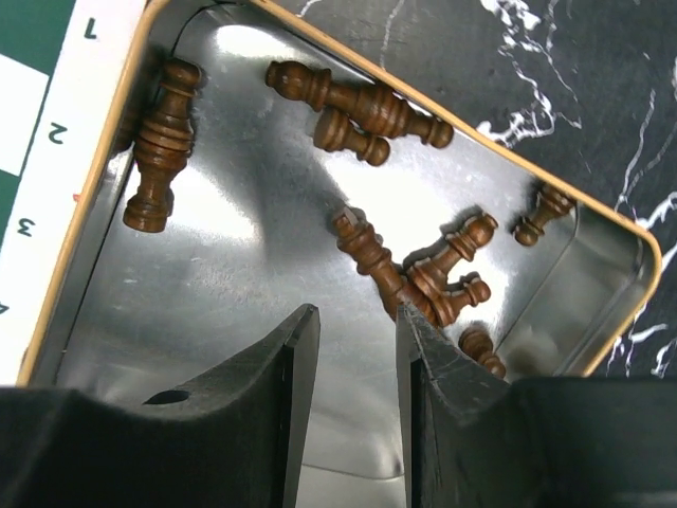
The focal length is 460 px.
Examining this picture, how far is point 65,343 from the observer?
0.638 feet

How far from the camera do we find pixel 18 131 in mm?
163

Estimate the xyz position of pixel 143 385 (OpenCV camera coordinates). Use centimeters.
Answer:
(-8.4, 5.7, 20.4)

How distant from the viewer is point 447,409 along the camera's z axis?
61mm

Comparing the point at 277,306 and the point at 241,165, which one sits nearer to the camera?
the point at 241,165

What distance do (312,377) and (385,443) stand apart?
11.3cm

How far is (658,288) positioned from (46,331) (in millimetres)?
290

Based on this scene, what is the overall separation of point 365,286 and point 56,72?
13.4 cm

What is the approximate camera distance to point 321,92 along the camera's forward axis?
0.498 ft

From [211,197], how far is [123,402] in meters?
0.102

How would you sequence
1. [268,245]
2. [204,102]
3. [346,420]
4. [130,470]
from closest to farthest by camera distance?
1. [130,470]
2. [204,102]
3. [268,245]
4. [346,420]

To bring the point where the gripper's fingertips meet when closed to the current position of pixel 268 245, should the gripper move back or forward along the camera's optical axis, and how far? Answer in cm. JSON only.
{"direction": "forward", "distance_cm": 3.8}

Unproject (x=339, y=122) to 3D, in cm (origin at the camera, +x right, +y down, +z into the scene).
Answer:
(0.0, -4.5, 15.8)

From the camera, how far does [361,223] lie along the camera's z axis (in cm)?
18.2

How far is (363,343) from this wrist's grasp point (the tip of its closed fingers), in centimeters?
6.8

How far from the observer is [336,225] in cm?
18.2

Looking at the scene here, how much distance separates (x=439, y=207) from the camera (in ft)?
0.625

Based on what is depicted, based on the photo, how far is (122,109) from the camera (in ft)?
0.380

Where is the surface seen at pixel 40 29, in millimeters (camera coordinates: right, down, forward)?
(-93, -71, 152)

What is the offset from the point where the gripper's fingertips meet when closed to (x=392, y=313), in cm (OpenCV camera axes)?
(1.8, 0.7, 4.8)

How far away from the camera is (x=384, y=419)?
23.4 centimetres

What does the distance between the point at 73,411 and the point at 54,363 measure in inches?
7.43

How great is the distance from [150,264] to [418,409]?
0.433 feet

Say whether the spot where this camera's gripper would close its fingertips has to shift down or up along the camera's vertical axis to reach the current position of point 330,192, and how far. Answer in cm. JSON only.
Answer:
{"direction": "up", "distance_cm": 4.3}

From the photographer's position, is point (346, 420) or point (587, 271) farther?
point (346, 420)

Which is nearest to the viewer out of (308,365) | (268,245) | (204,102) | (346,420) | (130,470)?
(130,470)

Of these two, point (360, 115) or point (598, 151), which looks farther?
point (598, 151)
